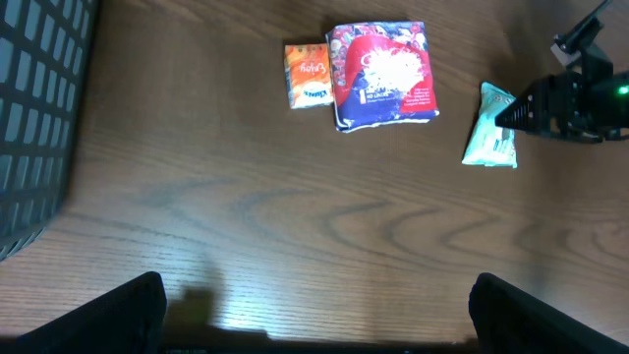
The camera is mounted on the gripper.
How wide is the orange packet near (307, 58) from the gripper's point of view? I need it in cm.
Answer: Approx. 5.4 centimetres.
